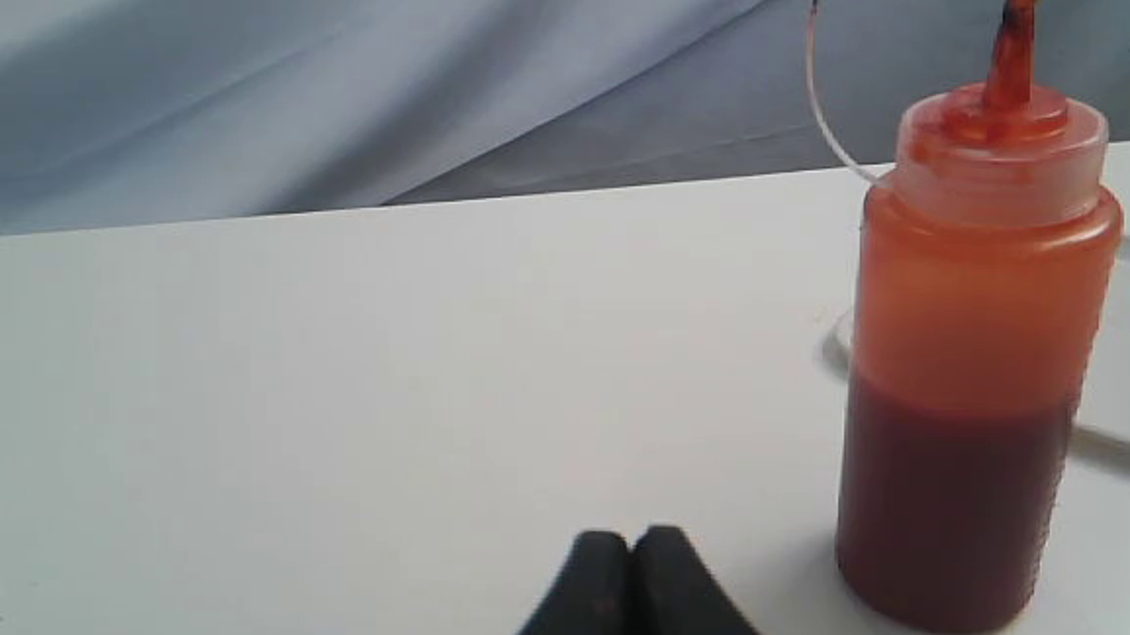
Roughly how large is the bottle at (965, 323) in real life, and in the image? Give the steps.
Physical size: about 19.1 cm
Opposite edges: (893, 617), (1031, 62)
Apparent size = sqrt((1031 - 893)^2 + (617 - 62)^2) = 572 px
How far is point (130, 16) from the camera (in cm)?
98.5
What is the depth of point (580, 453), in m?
0.444
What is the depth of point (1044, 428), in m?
0.297
